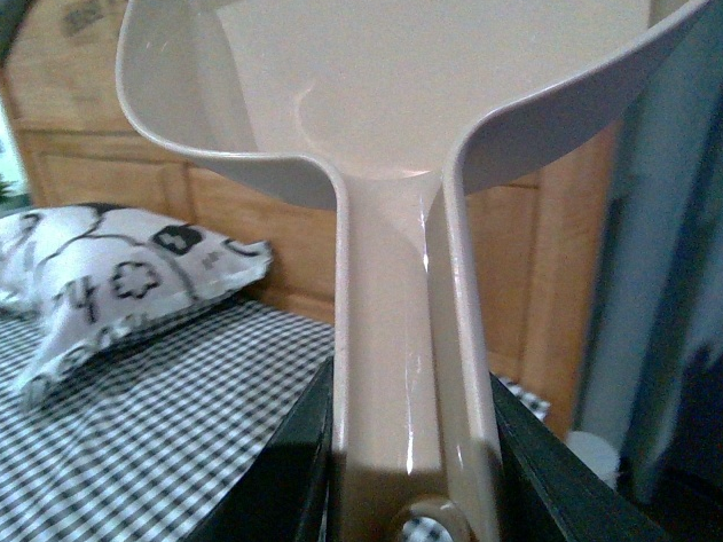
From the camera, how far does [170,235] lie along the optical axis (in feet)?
2.50

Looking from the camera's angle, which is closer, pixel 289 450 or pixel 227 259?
pixel 289 450

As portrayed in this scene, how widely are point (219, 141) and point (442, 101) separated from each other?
101mm

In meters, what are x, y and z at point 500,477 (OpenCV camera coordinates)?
(0.022, 0.033, 0.072)

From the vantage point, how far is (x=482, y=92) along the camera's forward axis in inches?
7.00

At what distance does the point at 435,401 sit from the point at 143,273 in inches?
26.95

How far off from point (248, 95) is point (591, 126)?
164mm

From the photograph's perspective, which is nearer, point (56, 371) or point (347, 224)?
point (347, 224)

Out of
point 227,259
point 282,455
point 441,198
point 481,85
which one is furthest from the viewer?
point 227,259

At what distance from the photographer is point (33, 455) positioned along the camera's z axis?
0.47m

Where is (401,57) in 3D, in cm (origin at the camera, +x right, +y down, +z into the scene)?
(1.7, -9.0, 19.4)

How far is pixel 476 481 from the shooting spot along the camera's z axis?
71 millimetres

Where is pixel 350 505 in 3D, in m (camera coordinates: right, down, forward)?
(-0.002, 0.039, 0.076)

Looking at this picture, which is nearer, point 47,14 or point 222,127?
point 222,127

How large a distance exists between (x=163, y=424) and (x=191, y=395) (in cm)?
5.3

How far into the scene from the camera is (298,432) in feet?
0.24

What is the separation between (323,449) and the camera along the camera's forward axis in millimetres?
70

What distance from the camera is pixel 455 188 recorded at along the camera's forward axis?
0.10 meters

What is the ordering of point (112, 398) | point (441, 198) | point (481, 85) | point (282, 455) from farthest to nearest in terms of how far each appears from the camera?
point (112, 398), point (481, 85), point (441, 198), point (282, 455)

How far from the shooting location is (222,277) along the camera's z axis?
0.77 metres

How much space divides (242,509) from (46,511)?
0.47 metres

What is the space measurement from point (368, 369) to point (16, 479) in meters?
0.52

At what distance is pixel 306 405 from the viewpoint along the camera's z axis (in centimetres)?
7.9
